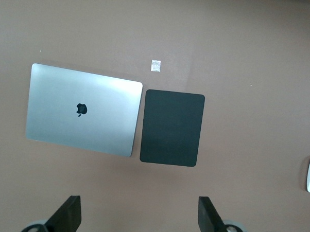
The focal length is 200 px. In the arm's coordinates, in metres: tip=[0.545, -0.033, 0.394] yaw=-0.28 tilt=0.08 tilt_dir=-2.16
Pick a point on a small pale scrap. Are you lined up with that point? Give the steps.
Small pale scrap: at (155, 65)
Spot straight below the gripper: (152, 124)
Error right in the image ≈ 0.011 m
Error up in the image ≈ 0.158 m
Image right, in the arm's axes = (cos(yaw), sin(yaw)) = (cos(-0.28), sin(-0.28)) = (0.961, -0.276)
Image up, in the arm's axes = (-sin(yaw), cos(yaw)) = (0.276, 0.961)
Move = error right × image right + error up × image up = 0.011 × (0.961, -0.276) + 0.158 × (0.276, 0.961) = (0.054, 0.149) m
Goal = tip + move = (0.545, -0.033) + (0.054, 0.149) = (0.599, 0.116) m
Length of the move = √(0.054² + 0.149²) = 0.158 m
Lined up (within 0.02 m)? 0.158 ≥ 0.02, so no
